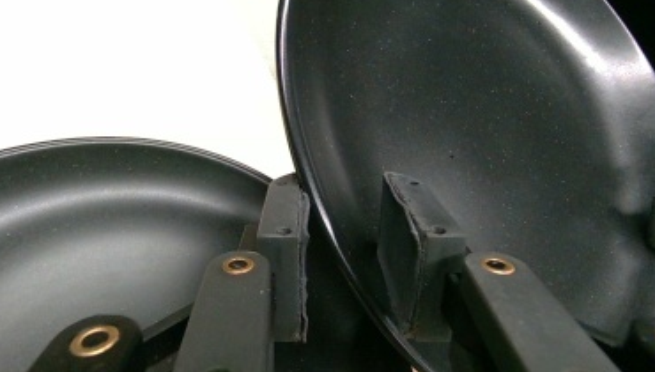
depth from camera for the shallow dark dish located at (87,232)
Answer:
Depth: 0.15 meters.
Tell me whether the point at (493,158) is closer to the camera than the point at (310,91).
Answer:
no
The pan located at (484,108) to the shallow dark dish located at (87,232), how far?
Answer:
Somewhere around 0.18 meters.
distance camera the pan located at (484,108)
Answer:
Depth: 0.18 meters.
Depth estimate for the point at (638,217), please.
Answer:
0.18 meters or so.
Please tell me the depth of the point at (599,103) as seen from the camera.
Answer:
It's roughly 0.20 meters from the lens.
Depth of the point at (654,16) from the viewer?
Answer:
I'd say 0.20 meters.
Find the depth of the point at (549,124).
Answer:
It's about 0.19 meters away.
